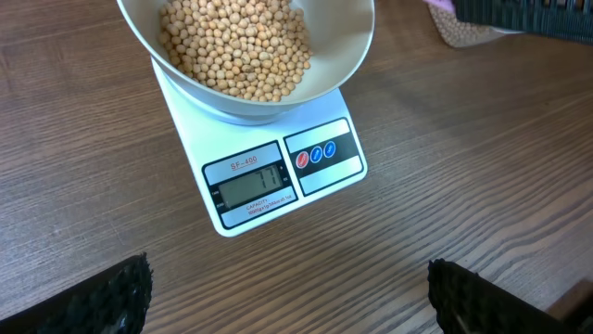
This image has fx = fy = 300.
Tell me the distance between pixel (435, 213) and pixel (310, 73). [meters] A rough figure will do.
0.20 meters
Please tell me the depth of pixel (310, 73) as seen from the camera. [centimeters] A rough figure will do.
25 centimeters
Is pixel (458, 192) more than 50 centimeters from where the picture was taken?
no
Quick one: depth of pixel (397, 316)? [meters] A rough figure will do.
0.29 meters
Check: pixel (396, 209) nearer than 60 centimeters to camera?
yes
